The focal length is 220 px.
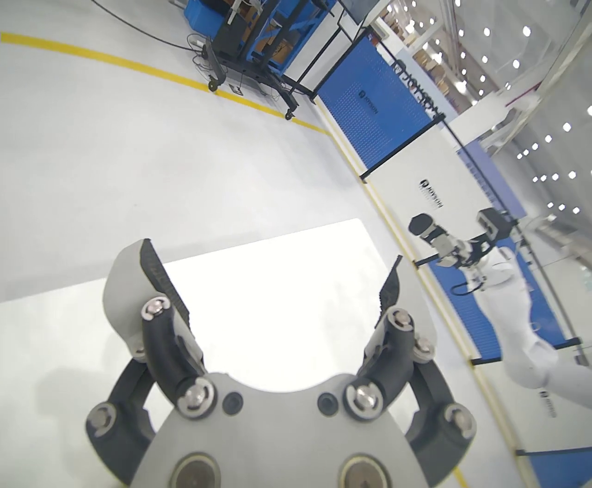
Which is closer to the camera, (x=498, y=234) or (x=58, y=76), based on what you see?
(x=498, y=234)

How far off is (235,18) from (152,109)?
3.564 ft

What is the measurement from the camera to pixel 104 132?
1005 millimetres

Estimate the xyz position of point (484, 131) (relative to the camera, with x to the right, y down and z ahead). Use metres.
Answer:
(3.332, -1.915, 3.418)

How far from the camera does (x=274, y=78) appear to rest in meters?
2.200

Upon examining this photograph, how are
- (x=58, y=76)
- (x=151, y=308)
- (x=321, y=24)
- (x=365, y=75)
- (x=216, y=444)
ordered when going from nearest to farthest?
(x=216, y=444) → (x=151, y=308) → (x=58, y=76) → (x=321, y=24) → (x=365, y=75)

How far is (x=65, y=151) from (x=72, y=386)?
1092 millimetres

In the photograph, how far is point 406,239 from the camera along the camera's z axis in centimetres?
298.1

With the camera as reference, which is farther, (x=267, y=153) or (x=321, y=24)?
(x=321, y=24)

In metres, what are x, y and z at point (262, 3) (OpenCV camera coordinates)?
(-0.179, -2.119, 1.781)

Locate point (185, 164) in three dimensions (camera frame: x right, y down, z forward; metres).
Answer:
(-0.553, -0.470, 1.237)

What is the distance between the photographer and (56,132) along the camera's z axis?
85.6 centimetres

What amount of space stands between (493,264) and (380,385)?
64.7 centimetres

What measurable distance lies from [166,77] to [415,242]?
316.1 cm

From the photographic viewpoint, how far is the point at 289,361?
38.3 centimetres

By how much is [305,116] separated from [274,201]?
6.229 feet

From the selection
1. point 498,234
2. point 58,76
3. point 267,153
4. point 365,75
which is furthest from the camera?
point 365,75

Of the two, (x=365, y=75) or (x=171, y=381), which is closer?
(x=171, y=381)

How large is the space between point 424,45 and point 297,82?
2759 millimetres

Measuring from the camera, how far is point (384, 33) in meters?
2.834

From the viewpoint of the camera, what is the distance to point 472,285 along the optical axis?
53.5 centimetres

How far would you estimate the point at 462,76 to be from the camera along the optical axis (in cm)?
378.3

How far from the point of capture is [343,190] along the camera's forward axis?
8.348 feet
